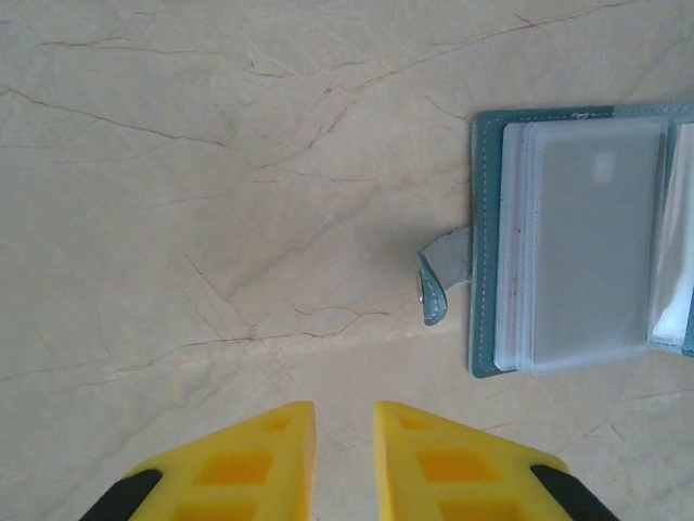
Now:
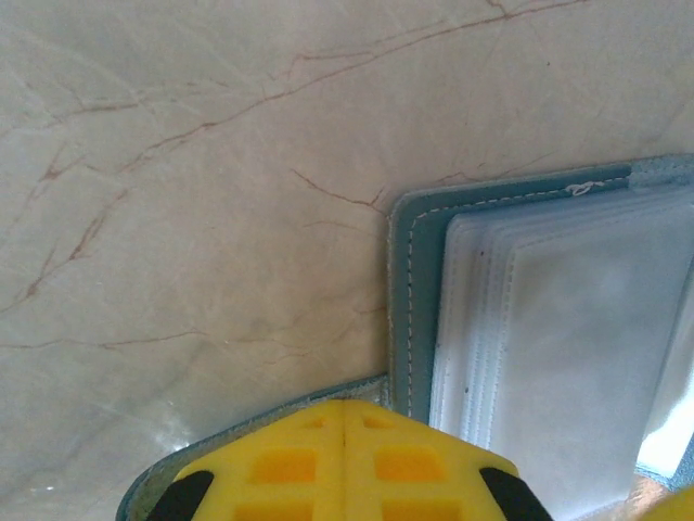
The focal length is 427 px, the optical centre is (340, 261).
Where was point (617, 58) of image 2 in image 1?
[596, 46]
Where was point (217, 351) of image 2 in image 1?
[383, 193]
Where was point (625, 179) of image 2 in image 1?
[610, 114]
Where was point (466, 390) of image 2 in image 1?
[519, 230]
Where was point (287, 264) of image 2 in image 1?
[421, 147]
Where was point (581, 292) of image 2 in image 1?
[586, 171]
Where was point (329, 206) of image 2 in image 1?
[443, 117]
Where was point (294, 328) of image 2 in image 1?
[422, 186]
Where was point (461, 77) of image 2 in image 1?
[509, 55]
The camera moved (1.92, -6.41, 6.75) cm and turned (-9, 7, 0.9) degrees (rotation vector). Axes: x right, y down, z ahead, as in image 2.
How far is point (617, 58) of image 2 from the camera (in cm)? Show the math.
Same point in image 1: (596, 46)
Lens distortion: small
With the camera's turn undone = (596, 46) rotated by (9, -7, -0.9) degrees = (546, -32)
Shift in y = -32 - 58 = -90 px
Pixels from centre = -32 - 261 = -293 px
Depth = (focal length × move down - pixels from centre × move ahead) / shift = (427 × (-6.41) - (-293) × 6.75) / (-90) = (-2737.07 - (-1977.75)) / (-90) = -759.32 / (-90) = 8.4 cm
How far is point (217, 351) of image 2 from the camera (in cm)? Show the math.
Same point in image 1: (383, 193)
Lens distortion: small
With the camera's turn undone = (383, 193) rotated by (9, -7, -0.9) degrees = (330, 122)
Shift in y = 122 - 351 = -229 px
Pixels from centre = 122 - 261 = -139 px
Depth = (focal length × move down - pixels from centre × move ahead) / shift = (427 × (-6.41) - (-139) × 6.75) / (-229) = (-2737.07 - (-938.25)) / (-229) = -1798.82 / (-229) = 7.9 cm
